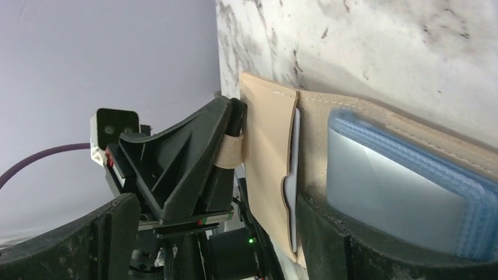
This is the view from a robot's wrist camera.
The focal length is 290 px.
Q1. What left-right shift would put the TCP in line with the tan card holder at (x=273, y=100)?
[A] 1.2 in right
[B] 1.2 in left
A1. A

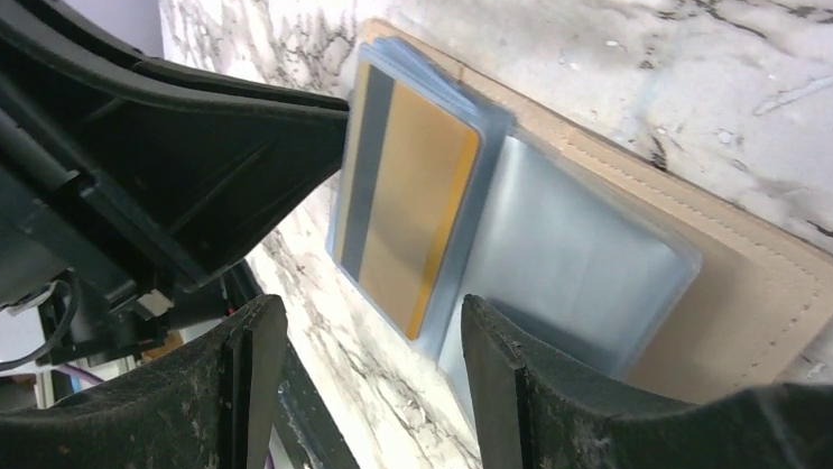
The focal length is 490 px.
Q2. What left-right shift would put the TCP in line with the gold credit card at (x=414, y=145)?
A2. 0.5 in right.

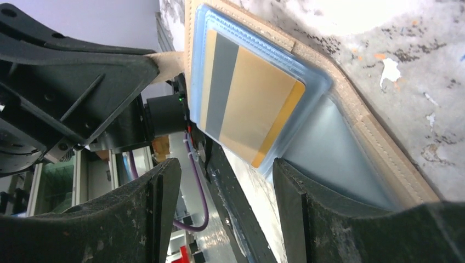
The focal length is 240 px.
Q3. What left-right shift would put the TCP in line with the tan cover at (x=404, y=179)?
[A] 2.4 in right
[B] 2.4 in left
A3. A

